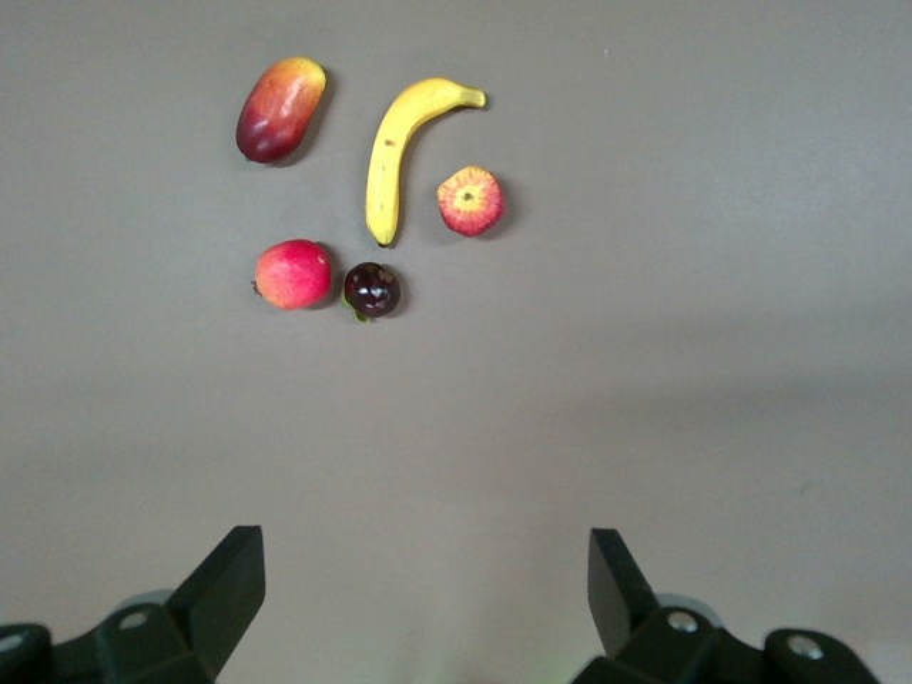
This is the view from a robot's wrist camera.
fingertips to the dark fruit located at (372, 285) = Left: 0.083m / up: 0.091m / forward: 0.428m.
